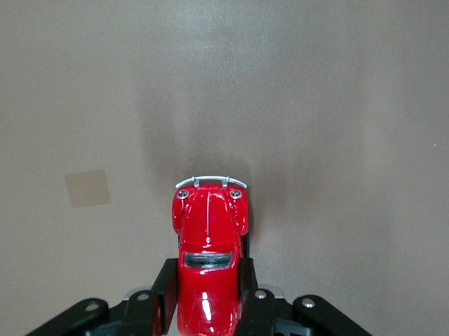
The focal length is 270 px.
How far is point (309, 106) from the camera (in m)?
0.162
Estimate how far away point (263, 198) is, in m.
0.172
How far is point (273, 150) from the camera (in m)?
0.167
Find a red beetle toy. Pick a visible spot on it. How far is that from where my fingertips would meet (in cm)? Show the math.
Where the fingertips would meet: pixel (209, 273), depth: about 16.4 cm
Red beetle toy: pixel (211, 227), depth: about 14.1 cm
Forward = object depth - fingertip depth = 14.1 - 16.4 = -2.3 cm
Right of the fingertips: about 0.2 cm
Down from the fingertips: about -3.3 cm
Straight-line distance = sqrt(forward^2 + right^2 + down^2) = sqrt((-2.3)^2 + 0.2^2 + (-3.3)^2) = 4.0 cm
